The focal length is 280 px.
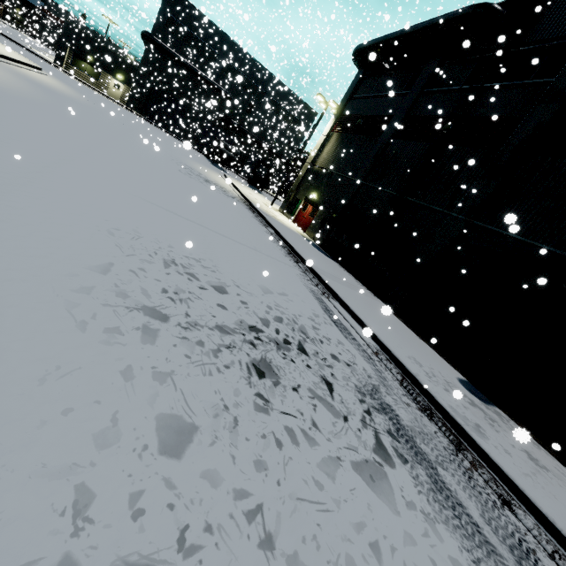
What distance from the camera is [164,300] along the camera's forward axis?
14.3 feet

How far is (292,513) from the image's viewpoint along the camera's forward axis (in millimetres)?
2561

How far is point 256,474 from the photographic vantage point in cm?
270

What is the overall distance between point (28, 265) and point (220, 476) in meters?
3.31

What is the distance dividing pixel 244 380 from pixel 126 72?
48.4 metres

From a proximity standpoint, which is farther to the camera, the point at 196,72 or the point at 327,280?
the point at 196,72

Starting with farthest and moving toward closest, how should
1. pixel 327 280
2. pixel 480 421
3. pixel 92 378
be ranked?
1. pixel 327 280
2. pixel 480 421
3. pixel 92 378

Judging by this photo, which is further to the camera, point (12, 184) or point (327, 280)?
point (327, 280)

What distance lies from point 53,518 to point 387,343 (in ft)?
24.6

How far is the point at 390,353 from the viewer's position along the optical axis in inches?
298

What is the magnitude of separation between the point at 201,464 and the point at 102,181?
779cm

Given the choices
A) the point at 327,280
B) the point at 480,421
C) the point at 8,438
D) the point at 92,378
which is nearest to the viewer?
the point at 8,438

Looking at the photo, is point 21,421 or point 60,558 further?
point 21,421

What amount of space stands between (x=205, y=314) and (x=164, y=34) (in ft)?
157

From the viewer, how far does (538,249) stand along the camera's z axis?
9633 mm

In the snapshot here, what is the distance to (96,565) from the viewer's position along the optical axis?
5.45ft

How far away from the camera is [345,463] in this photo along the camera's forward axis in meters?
3.44

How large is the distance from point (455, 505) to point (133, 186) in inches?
413

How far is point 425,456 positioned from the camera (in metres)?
4.54

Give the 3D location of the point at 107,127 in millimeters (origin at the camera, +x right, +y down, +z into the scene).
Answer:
(-9818, -8681, 15828)

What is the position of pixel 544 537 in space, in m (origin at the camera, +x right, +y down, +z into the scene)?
(3.93, 3.83, 4.26)

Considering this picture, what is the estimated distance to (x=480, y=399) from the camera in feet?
27.1

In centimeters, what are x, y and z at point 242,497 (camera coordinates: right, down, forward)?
(-35, 186, 245)
